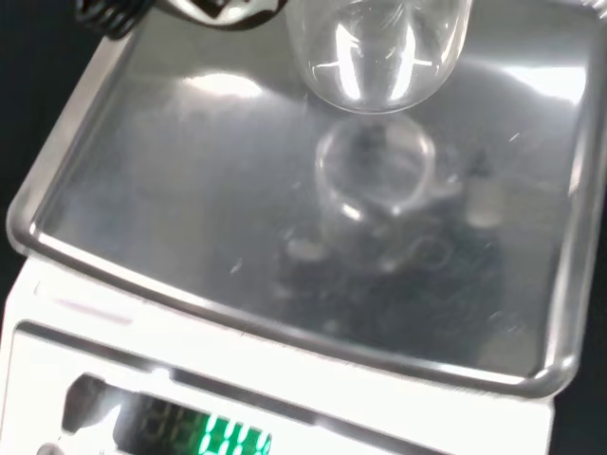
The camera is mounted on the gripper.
lens-to-surface at (290,309) distance	19 centimeters
lens-to-pan at pixel (142,209) distance	21 centimeters
lens-to-surface at (557,194) distance	20 centimeters
